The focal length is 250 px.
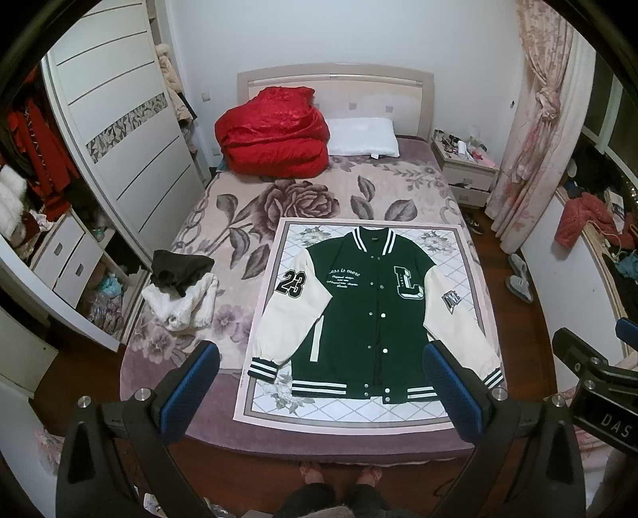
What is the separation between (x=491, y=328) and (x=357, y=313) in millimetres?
503

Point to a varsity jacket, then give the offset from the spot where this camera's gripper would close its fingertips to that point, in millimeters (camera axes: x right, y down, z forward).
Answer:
[371, 315], offset (166, 112, 638)

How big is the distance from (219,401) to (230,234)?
2.321ft

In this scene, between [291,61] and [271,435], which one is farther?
[291,61]

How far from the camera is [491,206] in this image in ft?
4.967

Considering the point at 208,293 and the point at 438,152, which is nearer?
the point at 208,293

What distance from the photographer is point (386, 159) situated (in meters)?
1.326

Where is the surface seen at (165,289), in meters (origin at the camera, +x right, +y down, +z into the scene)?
(-0.573, 0.074, 0.769)

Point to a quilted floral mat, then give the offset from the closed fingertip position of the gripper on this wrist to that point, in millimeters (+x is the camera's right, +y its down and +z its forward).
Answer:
(351,411), offset (88, 360, 467)

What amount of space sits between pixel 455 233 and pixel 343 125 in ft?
3.336

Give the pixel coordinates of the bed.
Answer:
[207,239]

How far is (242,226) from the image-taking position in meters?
1.070

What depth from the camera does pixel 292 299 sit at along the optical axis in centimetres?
82.1

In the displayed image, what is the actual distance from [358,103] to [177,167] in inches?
55.77

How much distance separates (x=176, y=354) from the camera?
0.706m

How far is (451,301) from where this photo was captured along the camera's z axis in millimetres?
760

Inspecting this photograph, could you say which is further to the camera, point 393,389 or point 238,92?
point 238,92

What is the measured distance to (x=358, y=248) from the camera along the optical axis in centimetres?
93.3

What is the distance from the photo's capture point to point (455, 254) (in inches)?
35.03

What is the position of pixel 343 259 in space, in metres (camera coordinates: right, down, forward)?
(0.086, -0.039, 0.906)
